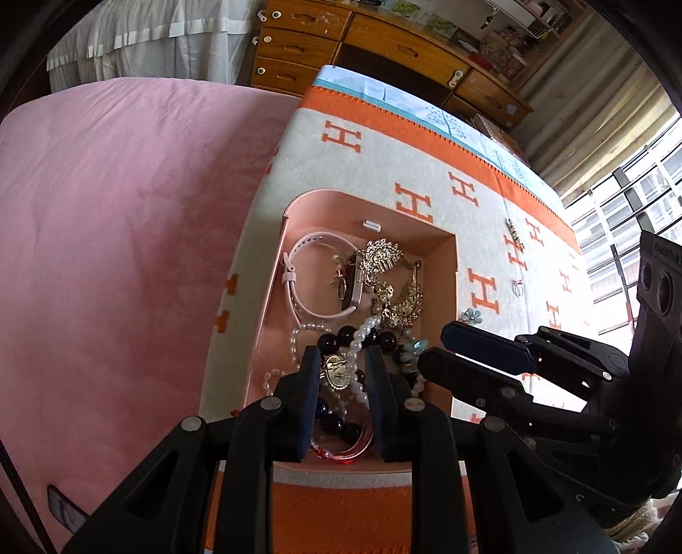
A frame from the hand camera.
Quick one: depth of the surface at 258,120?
It's roughly 40.6 cm from the lens.
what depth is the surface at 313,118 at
It's 26.7 cm away.
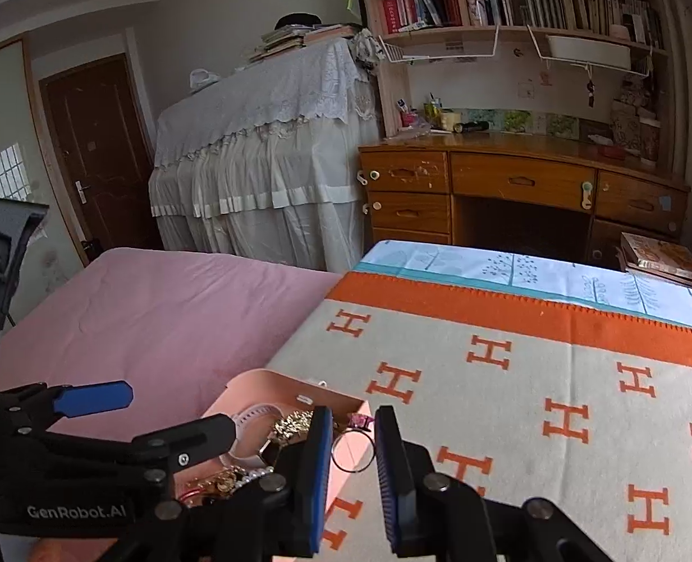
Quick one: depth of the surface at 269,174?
It's roughly 138.5 cm from the lens.
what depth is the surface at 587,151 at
It's 94.4 cm away.
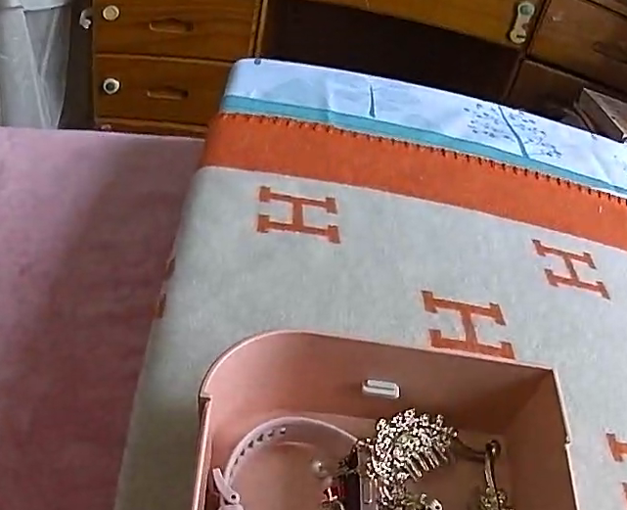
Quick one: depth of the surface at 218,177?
It's roughly 36.6 cm from the lens.
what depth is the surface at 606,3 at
It's 100.1 cm away.
